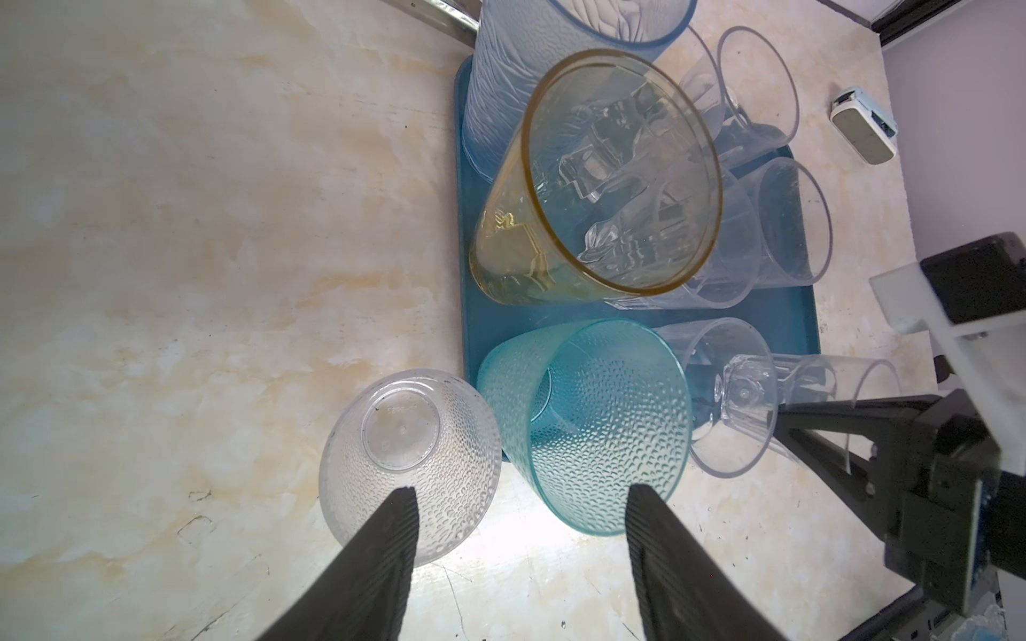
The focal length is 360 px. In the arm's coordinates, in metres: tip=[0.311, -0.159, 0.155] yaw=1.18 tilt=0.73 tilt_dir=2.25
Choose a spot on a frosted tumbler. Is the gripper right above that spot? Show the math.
Frosted tumbler: pixel (582, 385)
Spot straight below the gripper: (428, 430)
Error right in the picture ≈ 0.084 m
Error up in the picture ≈ 0.025 m
Picture right, in the arm's axes = (cos(yaw), sin(yaw)) = (cos(1.18), sin(1.18)) = (0.381, 0.925)
Picture up, in the arm's axes = (-sin(yaw), cos(yaw)) = (-0.925, 0.381)
Move = error right · picture right + error up · picture up = 0.084 · (0.381, 0.925) + 0.025 · (-0.925, 0.381) = (0.009, 0.087) m
Goal = tip + move = (0.311, -0.159) + (0.009, 0.087) = (0.320, -0.072) m
Distance to move = √(0.009² + 0.087²) = 0.087 m
Lined up (within 0.02 m)? 0.087 ≥ 0.02, so no
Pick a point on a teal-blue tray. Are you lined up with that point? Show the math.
Teal-blue tray: pixel (778, 310)
Spot straight below the gripper: (428, 430)
Error right in the picture ≈ 0.353 m
Error up in the picture ≈ 0.088 m
Picture right, in the arm's axes = (cos(yaw), sin(yaw)) = (cos(1.18), sin(1.18)) = (0.381, 0.925)
Picture up, in the arm's axes = (-sin(yaw), cos(yaw)) = (-0.925, 0.381)
Move = error right · picture right + error up · picture up = 0.353 · (0.381, 0.925) + 0.088 · (-0.925, 0.381) = (0.053, 0.360) m
Goal = tip + move = (0.311, -0.159) + (0.053, 0.360) = (0.364, 0.201) m
Distance to move = √(0.053² + 0.360²) = 0.364 m
Lined up (within 0.02 m)? 0.364 ≥ 0.02, so no
